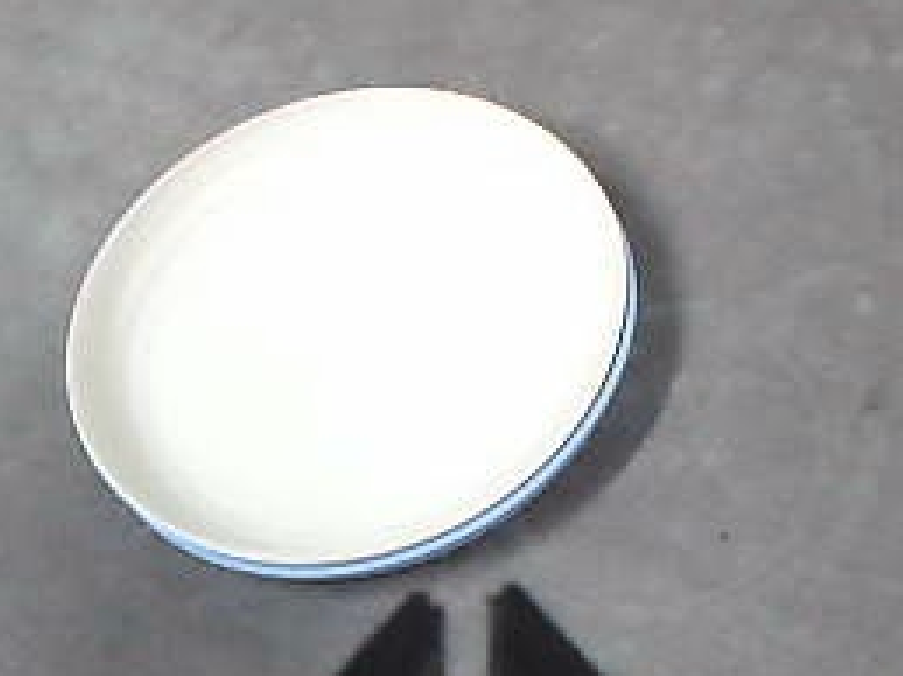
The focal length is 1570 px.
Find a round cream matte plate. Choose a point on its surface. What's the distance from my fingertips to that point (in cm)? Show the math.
Where the fingertips would meet: pixel (471, 643), depth ≈ 12.3 cm
Round cream matte plate: pixel (348, 338), depth ≈ 57.2 cm
Forward = object depth − fingertip depth = 57.2 − 12.3 = 44.9 cm
Right of the fingertips ≈ -4.1 cm
Down from the fingertips ≈ -0.3 cm
Total distance = √(forward² + right² + down²) = √(44.9² + (-4.1)² + (-0.3)²) = 45.1 cm
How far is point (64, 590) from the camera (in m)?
0.549
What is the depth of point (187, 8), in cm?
73.7
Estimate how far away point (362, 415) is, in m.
0.547
